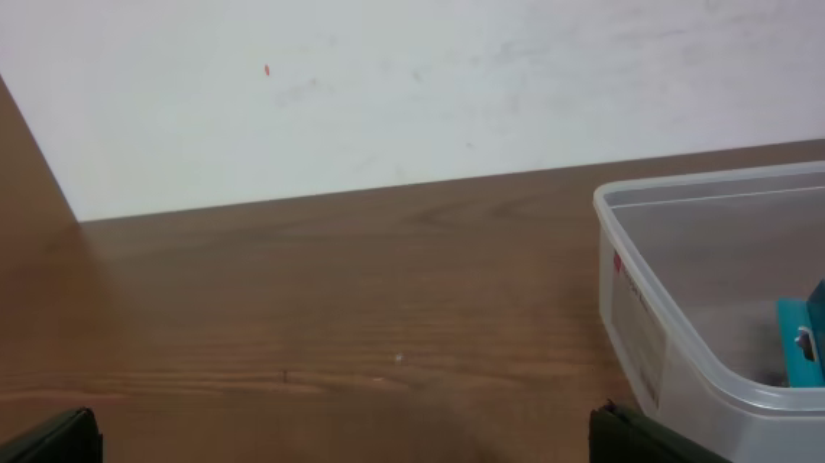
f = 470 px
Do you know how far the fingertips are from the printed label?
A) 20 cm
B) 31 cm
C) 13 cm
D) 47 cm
A
